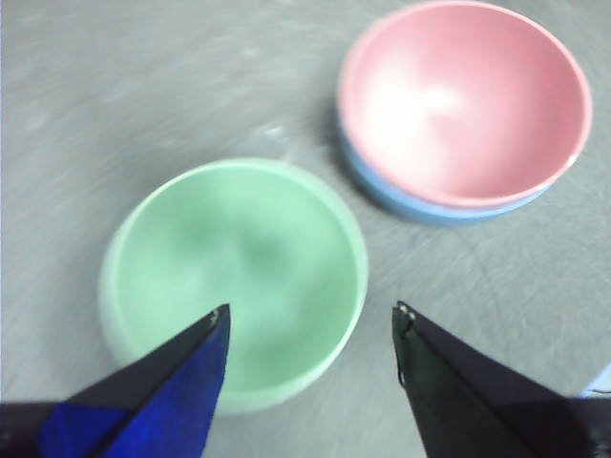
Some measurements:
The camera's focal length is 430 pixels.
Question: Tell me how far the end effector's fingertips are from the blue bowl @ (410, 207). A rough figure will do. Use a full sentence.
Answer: The separation between the fingertips and the blue bowl @ (410, 207) measures 18 centimetres.

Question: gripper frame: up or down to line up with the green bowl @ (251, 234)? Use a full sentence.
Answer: To aim directly at the green bowl @ (251, 234), the end effector must shift, in its own frame, down.

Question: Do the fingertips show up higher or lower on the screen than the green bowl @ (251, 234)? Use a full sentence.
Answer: The fingertips are lower in the photo.

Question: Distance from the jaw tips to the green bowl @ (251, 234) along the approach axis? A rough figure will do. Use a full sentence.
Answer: Along the gripper's pointing direction, the green bowl @ (251, 234) lies ahead of the fingertips by 19 centimetres.

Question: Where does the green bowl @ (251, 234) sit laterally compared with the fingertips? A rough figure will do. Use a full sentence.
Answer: The left/right gap between the gripper fingers and the green bowl @ (251, 234) measures 5 centimetres to the left.

